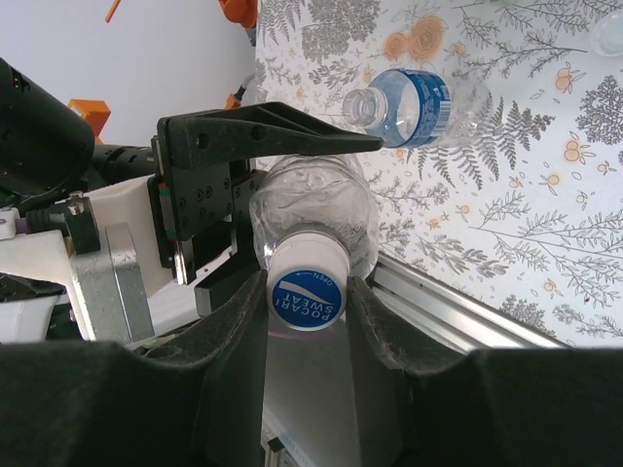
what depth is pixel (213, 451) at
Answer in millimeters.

71 millimeters

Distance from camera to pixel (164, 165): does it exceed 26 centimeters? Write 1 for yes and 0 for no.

0

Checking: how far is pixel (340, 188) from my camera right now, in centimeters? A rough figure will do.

17 centimeters

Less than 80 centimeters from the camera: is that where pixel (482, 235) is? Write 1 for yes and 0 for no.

1

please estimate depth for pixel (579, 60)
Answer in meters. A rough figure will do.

0.30 meters

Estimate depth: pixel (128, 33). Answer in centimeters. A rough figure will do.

61 centimeters

